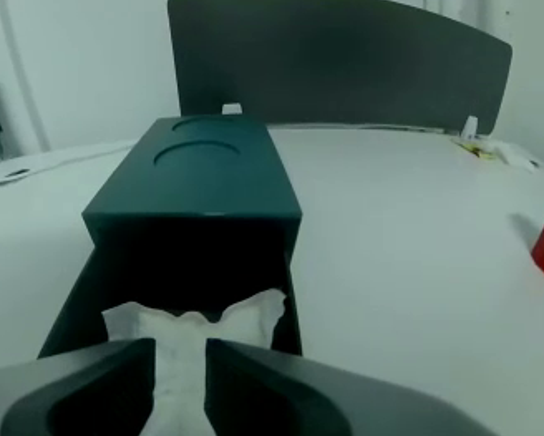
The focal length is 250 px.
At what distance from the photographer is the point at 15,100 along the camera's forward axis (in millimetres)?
339

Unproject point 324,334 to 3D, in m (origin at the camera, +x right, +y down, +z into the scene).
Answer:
(0.040, 0.080, 0.175)

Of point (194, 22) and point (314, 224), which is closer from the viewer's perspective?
point (314, 224)

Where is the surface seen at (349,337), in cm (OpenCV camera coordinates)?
(5.8, 8.2, 17.6)

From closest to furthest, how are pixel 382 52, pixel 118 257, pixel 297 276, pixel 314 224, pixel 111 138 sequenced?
pixel 118 257 < pixel 297 276 < pixel 314 224 < pixel 382 52 < pixel 111 138

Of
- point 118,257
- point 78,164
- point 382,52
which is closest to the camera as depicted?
point 118,257

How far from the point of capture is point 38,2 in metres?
0.267

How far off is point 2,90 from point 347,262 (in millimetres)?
736

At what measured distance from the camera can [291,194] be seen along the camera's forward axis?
0.589ft

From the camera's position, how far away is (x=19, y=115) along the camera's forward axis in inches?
14.15

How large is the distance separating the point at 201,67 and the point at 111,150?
0.737 feet

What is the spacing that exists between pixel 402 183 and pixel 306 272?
0.776 feet

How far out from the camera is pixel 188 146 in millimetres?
240

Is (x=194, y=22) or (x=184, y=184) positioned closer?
(x=184, y=184)

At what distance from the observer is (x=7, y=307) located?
12.9cm

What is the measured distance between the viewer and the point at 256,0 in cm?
34.2

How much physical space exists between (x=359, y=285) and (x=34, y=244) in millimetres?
330

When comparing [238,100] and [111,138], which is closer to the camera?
[238,100]

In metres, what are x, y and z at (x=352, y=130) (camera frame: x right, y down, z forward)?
(0.173, -0.179, 0.532)

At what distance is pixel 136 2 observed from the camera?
1.159 ft

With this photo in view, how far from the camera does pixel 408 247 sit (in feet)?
0.845

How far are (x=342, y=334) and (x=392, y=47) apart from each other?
0.516 m

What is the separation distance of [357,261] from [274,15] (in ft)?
1.296
